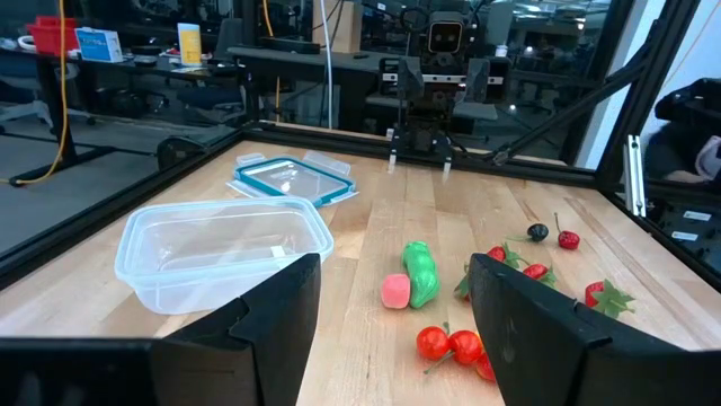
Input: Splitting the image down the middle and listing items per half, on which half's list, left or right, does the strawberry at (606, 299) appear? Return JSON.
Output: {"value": "right"}
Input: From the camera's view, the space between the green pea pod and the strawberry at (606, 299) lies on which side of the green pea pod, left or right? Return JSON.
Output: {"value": "right"}
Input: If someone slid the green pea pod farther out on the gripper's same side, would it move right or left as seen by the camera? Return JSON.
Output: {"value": "right"}
